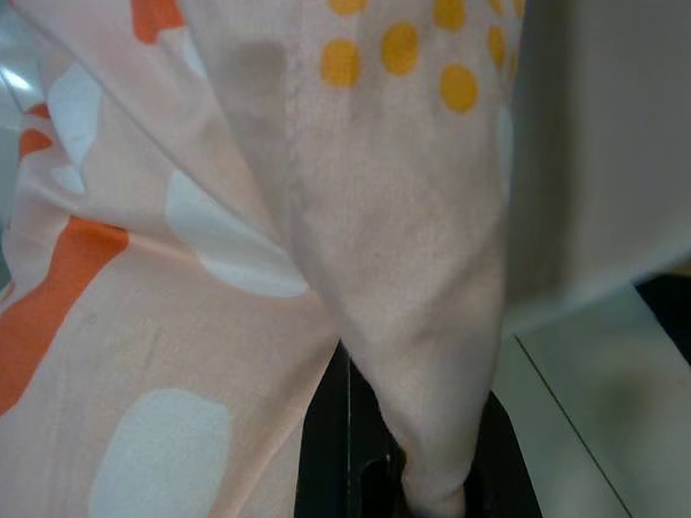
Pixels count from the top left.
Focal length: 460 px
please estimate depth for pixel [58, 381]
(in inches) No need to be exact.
5 in
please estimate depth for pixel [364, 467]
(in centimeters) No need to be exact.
7 cm
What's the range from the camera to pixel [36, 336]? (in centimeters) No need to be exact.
14 cm
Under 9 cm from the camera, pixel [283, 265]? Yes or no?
No
